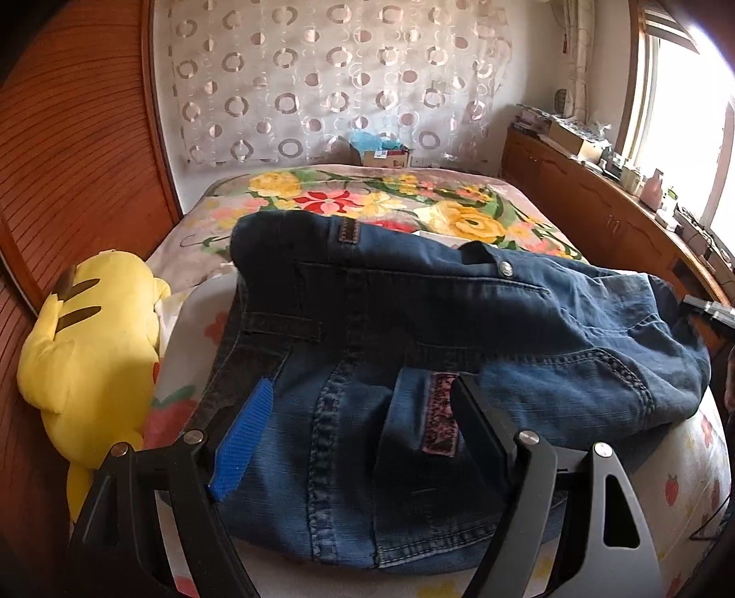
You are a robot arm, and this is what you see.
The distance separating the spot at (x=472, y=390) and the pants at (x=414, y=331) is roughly 3in.
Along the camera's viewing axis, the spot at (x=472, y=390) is 4in out.
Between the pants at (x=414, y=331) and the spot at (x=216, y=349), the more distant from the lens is the spot at (x=216, y=349).
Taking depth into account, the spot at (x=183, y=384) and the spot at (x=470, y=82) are 84in apart.
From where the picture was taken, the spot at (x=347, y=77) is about 52in away.
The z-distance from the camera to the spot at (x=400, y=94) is 57in.
